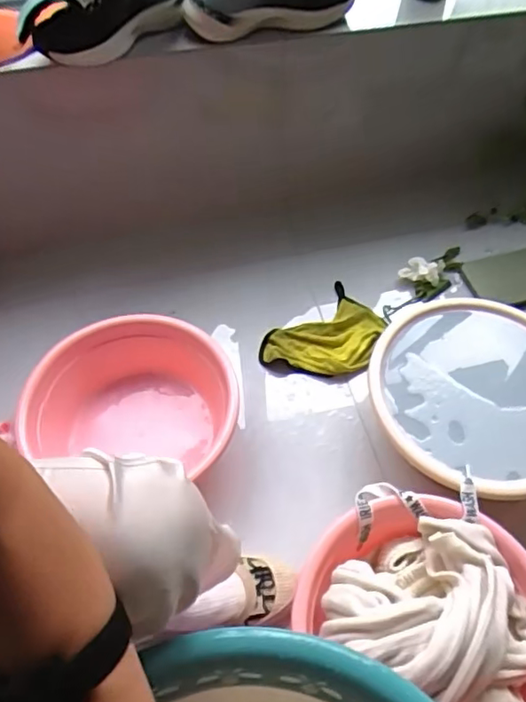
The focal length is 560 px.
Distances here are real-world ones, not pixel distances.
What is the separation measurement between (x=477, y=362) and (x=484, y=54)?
2.392 ft

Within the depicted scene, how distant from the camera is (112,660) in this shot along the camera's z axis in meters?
0.31

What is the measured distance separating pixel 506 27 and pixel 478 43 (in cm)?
5.8

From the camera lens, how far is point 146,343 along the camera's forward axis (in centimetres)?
91.8

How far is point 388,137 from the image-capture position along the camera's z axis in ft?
4.61

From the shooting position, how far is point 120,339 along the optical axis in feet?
2.98

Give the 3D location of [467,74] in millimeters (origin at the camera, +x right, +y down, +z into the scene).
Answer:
(454, -610, 1206)

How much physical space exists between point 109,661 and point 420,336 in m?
0.67

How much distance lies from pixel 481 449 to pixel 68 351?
0.63 meters

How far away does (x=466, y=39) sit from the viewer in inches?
43.04

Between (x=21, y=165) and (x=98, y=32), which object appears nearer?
(x=98, y=32)

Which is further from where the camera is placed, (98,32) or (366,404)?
(366,404)

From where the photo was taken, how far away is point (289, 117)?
1150mm

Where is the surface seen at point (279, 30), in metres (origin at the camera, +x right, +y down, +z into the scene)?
(0.028, -0.521, 0.898)

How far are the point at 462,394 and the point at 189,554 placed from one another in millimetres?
567

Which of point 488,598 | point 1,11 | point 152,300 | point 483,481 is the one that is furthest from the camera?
point 152,300

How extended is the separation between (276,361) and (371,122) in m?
0.73

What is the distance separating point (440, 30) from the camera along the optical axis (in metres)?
1.03

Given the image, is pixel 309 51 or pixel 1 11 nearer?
pixel 1 11

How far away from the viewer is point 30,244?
1.07 meters

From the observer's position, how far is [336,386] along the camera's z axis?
953 mm

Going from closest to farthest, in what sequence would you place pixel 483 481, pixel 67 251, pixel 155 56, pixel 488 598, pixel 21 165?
pixel 488 598 → pixel 483 481 → pixel 155 56 → pixel 21 165 → pixel 67 251

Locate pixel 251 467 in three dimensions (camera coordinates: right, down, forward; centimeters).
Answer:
(-1.8, 19.0, 91.7)
